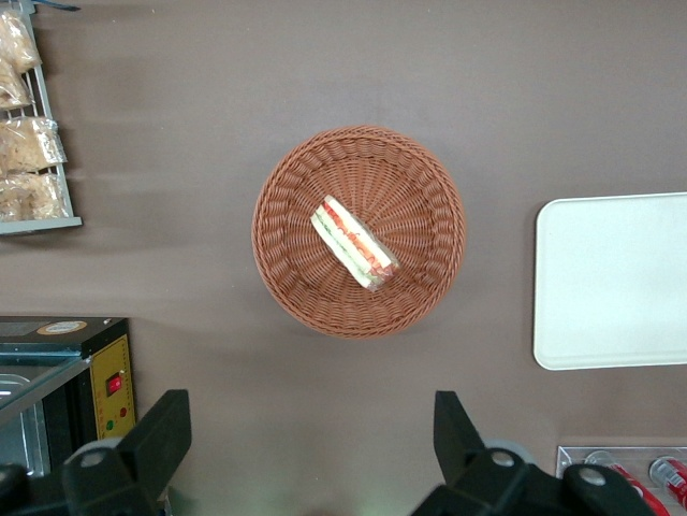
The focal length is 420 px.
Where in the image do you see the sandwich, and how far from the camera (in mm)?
(355, 241), 532 mm

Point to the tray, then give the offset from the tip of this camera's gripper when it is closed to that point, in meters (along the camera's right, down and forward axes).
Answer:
(617,278), offset (0.425, -0.029, 0.466)

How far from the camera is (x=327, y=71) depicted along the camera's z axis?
0.590 metres

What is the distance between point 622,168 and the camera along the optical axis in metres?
0.604

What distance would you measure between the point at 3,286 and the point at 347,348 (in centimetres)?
55.1

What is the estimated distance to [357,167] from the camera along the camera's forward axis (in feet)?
1.974

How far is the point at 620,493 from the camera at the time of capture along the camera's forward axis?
0.296 ft

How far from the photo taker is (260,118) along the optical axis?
1.978 feet

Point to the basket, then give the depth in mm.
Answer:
(289, 270), 620 mm

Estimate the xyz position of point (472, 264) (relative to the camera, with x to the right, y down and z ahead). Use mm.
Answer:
(192, 2, 633)

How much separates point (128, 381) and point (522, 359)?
2.046 ft

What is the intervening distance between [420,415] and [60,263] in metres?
0.618

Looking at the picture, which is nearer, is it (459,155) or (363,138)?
(363,138)

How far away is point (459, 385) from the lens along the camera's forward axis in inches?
26.23

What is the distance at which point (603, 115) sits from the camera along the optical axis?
592 millimetres

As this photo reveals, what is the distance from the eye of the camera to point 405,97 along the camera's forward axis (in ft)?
1.948

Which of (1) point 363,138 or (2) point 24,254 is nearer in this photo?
(1) point 363,138

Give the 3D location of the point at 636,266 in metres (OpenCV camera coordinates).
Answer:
(0.438, 0.004, 0.625)

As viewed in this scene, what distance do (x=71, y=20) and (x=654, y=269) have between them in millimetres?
924

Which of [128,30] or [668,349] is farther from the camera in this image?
[668,349]
